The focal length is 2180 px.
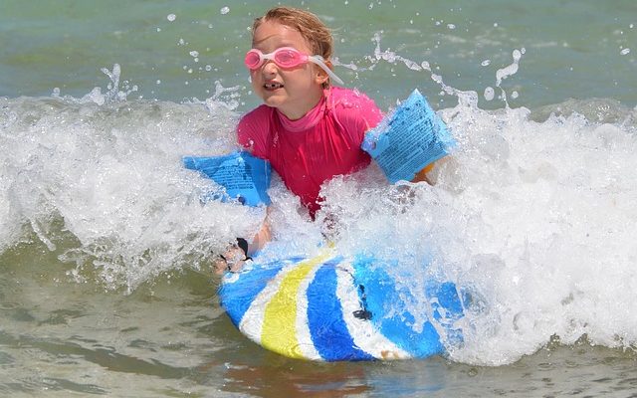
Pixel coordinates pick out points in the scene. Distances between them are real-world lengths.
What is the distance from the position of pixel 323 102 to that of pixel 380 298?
164 cm

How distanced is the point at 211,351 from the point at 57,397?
105 centimetres

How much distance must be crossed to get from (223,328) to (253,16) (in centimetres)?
1108

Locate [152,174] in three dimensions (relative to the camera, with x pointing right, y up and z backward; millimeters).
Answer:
(-791, 116, -10430)

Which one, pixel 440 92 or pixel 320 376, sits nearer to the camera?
pixel 320 376

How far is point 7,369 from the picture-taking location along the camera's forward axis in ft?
24.7

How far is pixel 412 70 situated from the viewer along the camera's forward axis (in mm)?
16562

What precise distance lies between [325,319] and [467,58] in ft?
30.4

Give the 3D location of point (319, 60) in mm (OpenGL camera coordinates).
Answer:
(6, 601, -9461)

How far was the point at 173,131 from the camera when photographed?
11.9m

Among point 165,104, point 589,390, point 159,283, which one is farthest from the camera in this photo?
point 165,104

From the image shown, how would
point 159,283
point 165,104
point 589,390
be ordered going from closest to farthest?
point 589,390
point 159,283
point 165,104

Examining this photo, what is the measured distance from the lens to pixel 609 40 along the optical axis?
17.9 metres

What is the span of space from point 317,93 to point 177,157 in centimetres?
116

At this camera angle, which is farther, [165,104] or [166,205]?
[165,104]

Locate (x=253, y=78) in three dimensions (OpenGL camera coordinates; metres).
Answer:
(-0.28, 0.52, -9.39)

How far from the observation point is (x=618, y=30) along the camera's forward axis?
18328 millimetres

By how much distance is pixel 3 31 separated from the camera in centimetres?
1967

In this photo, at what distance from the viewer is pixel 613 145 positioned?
34.3ft

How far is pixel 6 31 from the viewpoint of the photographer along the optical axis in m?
19.6

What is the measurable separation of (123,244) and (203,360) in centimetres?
207

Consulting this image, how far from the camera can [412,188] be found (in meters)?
9.25
